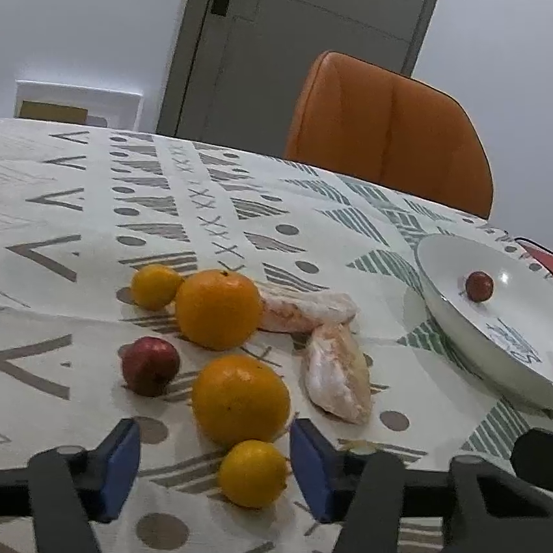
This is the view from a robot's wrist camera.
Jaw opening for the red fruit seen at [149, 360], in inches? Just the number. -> 0.9
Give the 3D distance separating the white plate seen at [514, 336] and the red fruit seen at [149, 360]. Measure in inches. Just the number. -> 11.8
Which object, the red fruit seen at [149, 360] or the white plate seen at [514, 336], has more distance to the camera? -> white plate
